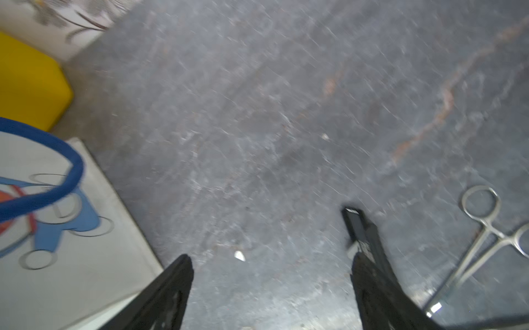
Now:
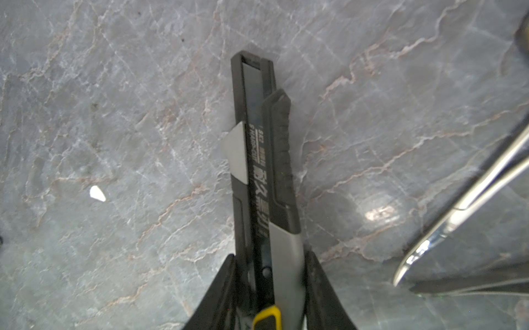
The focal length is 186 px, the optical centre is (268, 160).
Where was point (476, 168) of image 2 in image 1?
[454, 264]
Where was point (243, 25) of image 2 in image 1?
[330, 182]
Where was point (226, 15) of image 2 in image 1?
[321, 177]
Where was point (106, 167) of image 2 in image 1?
[248, 241]
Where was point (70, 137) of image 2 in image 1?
[229, 222]
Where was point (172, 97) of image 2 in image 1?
[290, 209]
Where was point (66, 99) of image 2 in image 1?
[231, 203]
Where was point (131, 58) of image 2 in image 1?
[271, 188]
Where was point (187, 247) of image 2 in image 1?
[291, 295]
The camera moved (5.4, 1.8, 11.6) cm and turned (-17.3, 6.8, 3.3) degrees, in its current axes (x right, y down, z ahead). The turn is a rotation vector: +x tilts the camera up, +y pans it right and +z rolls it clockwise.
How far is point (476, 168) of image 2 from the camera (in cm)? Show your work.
In image 1: (454, 264)
Lens distortion: small, but non-square pixels can throw off triangulation
Depth by eye ≈ 7.9 cm
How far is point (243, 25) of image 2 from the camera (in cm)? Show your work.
In image 1: (330, 182)
Lens distortion: small, but non-square pixels can throw off triangulation
Depth by eye ≈ 9.1 cm
